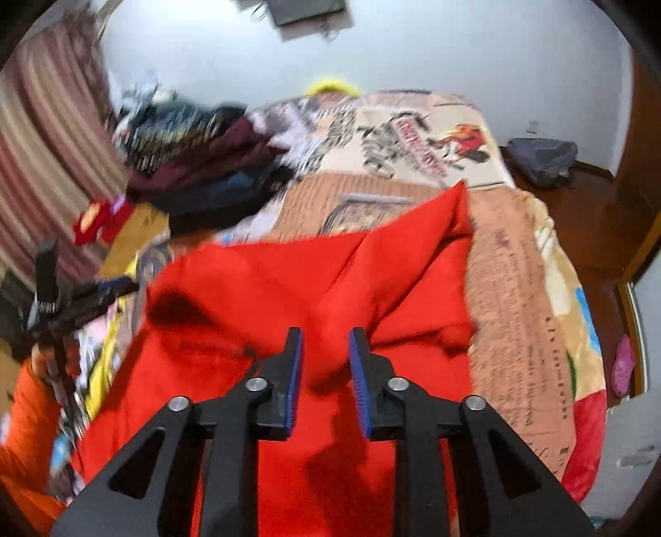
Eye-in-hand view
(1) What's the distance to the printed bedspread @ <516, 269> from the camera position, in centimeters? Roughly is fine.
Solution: 21cm.
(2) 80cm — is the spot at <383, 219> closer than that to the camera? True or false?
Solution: True.
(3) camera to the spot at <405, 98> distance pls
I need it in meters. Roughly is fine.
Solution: 0.58m.
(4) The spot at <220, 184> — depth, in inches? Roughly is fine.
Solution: 16in.
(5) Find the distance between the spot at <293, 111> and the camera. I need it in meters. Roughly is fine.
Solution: 0.67m.
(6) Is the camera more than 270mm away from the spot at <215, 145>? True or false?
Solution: True.
